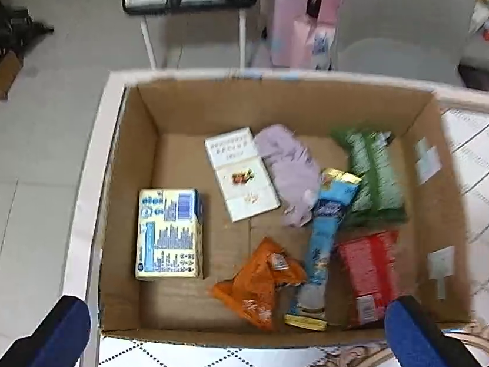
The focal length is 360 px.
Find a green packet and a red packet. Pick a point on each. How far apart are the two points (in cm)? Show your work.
Green packet: at (378, 202), depth ≈ 37.3 cm
Red packet: at (368, 258), depth ≈ 35.6 cm
Gap in the image plane ≈ 6.0 cm
Depth gap = 37.3 - 35.6 = 1.7 cm
Distance = √(gap in the image plane² + depth gap²) = √(6.0² + 1.7²) = 6.2 cm
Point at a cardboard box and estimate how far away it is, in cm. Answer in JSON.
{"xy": [166, 122], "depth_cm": 42.6}
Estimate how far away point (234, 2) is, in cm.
99.4
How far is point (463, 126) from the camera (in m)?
0.46
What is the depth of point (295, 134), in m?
0.44
